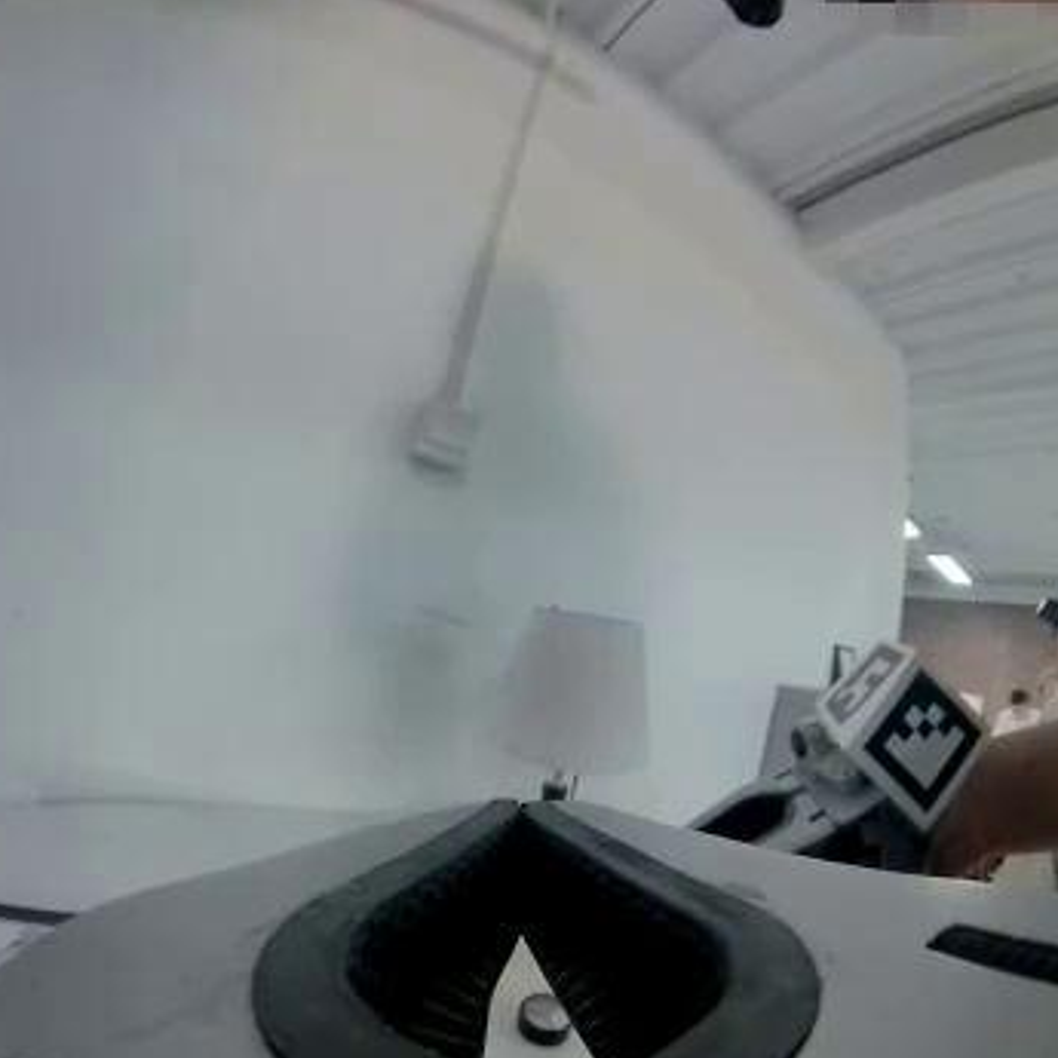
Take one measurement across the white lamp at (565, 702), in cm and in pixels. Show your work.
Physical size ≈ 16.8 cm
Edge pixels: (501, 702), (645, 702)
Apparent size = 645 - 501 = 144 px
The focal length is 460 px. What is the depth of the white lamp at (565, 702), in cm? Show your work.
Depth = focal length * physical size / apparent size = 460 * 16.8 / 144 = 53.7 cm
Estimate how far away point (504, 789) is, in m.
0.757
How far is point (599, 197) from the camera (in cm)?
82.2
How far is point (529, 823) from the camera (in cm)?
9.6
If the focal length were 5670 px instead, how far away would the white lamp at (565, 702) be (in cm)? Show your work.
Depth = focal length * physical size / apparent size = 5670 * 16.8 / 144 = 661.5 cm
